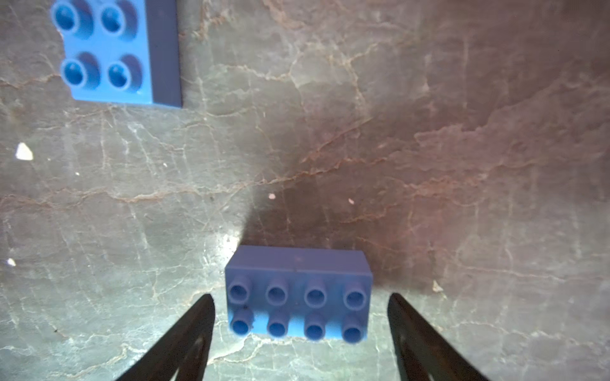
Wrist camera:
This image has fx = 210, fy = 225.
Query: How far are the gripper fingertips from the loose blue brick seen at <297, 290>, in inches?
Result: 0.5 inches
